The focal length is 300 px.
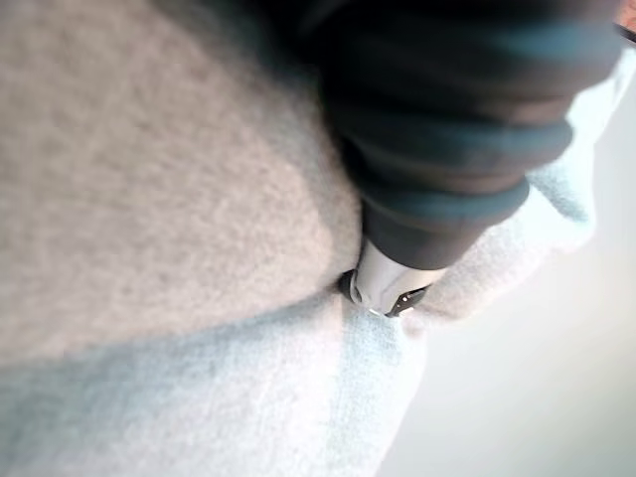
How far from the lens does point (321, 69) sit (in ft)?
0.205

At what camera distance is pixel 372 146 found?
0.199ft

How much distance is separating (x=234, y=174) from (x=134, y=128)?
0.058 ft

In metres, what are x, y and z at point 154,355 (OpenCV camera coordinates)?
(-0.035, 0.022, 0.061)

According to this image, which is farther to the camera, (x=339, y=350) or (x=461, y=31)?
(x=339, y=350)

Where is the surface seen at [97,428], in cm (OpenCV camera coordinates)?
(-4.1, 3.3, 5.4)

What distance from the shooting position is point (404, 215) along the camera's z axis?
0.066 metres

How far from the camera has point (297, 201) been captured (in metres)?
0.071

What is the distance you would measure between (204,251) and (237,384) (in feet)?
0.109

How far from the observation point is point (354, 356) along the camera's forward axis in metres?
0.099

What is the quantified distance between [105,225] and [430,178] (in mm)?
60

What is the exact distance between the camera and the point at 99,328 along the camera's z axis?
0.179 ft

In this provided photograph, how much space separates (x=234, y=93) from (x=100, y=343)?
5.2 cm

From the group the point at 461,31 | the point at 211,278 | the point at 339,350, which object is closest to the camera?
the point at 461,31

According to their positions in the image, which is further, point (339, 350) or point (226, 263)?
point (339, 350)

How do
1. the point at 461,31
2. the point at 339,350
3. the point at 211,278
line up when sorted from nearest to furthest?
the point at 461,31 → the point at 211,278 → the point at 339,350

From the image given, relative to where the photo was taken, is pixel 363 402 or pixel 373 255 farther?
pixel 363 402

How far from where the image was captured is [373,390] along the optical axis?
0.101 m

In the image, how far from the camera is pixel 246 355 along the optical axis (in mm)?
73

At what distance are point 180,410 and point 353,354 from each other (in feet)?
0.174

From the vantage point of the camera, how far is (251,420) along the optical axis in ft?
0.240

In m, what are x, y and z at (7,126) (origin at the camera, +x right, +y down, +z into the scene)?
(-0.043, -0.016, 0.040)
